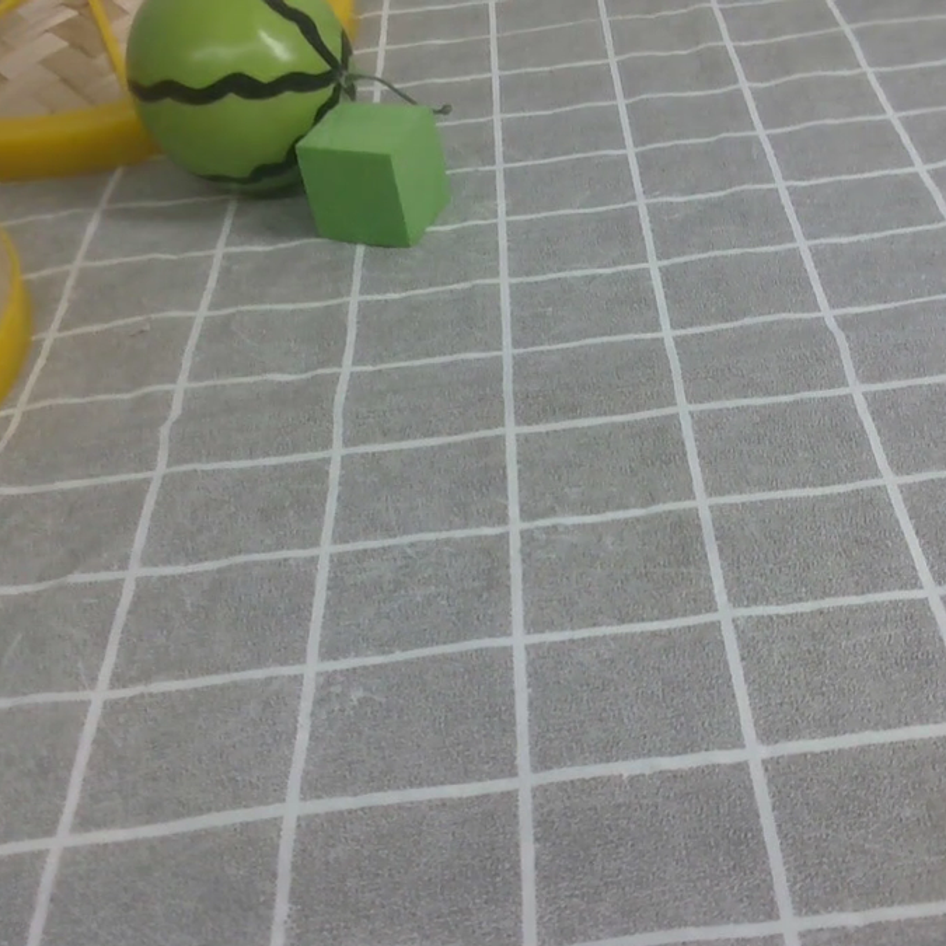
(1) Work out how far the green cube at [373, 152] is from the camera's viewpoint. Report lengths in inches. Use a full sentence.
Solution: The distance between the lens and the green cube at [373, 152] is 15.9 inches.
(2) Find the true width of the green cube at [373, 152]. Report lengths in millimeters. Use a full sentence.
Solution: The physical width of the green cube at [373, 152] comes out to 48 millimeters.
